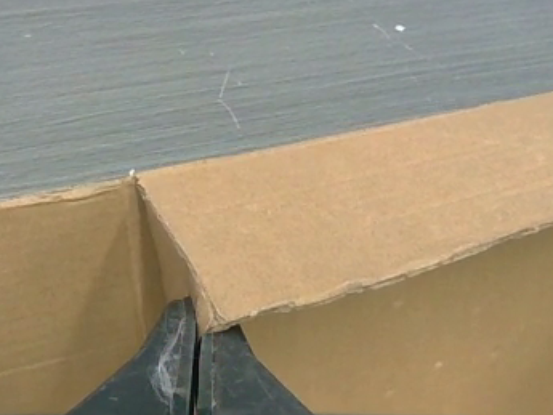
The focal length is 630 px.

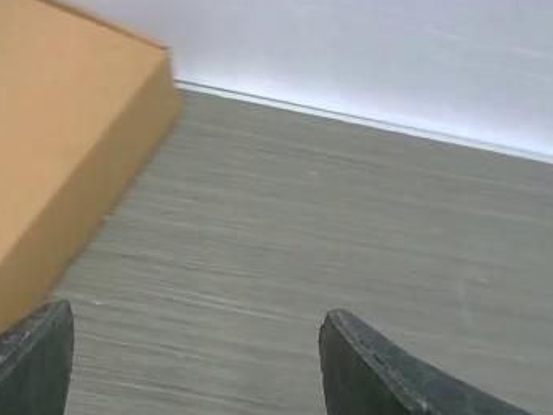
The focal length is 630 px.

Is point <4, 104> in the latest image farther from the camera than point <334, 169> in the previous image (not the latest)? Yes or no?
yes

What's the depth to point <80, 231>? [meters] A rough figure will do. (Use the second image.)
roughly 0.42 m

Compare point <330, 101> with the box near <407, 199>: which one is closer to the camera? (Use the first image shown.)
the box near <407, 199>

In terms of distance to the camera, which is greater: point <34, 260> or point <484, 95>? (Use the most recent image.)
point <484, 95>

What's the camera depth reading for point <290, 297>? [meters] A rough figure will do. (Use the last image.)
roughly 0.44 m

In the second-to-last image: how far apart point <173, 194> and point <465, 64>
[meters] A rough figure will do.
roughly 0.40 m

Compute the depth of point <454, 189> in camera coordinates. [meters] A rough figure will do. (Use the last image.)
roughly 0.55 m

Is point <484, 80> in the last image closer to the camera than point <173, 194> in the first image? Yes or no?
no

